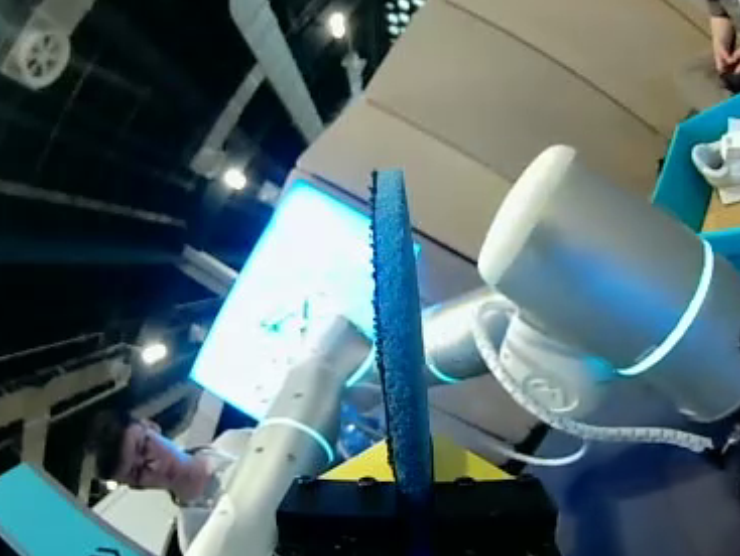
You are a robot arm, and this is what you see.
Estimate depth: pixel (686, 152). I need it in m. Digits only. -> 0.654
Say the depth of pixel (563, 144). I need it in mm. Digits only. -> 2188
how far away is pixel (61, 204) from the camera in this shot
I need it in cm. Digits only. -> 420.6
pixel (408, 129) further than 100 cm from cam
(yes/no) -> yes
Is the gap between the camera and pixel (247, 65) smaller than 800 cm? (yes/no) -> yes
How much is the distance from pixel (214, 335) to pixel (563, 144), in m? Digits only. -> 2.111
